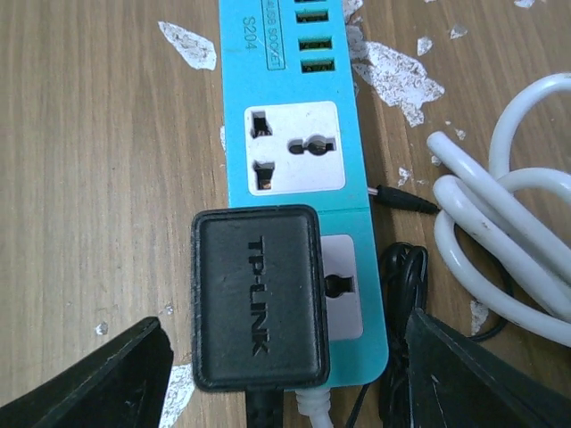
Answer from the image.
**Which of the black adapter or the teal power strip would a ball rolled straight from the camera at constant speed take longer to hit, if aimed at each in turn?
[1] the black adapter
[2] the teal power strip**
[2]

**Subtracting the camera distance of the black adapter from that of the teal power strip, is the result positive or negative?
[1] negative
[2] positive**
[2]

